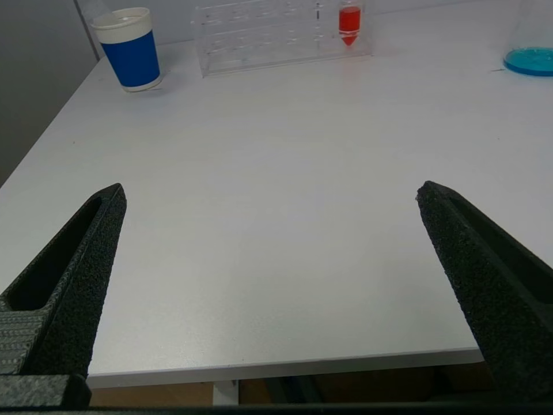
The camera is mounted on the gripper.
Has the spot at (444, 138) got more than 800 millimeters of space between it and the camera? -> No
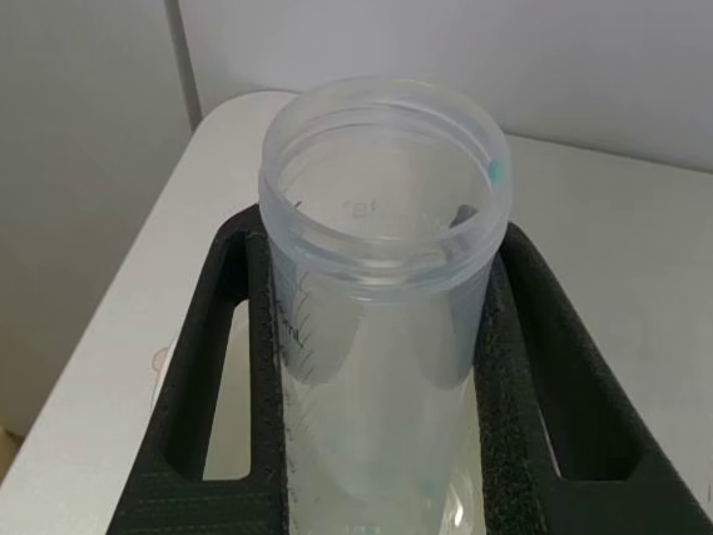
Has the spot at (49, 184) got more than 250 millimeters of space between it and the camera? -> Yes
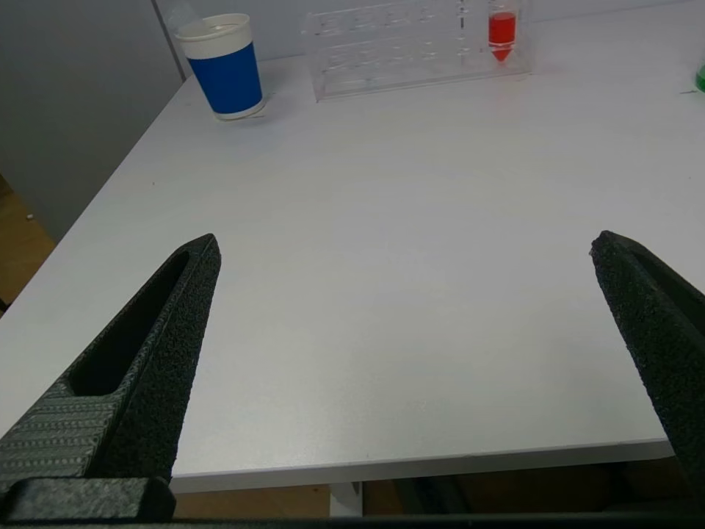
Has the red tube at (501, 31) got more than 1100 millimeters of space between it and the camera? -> No
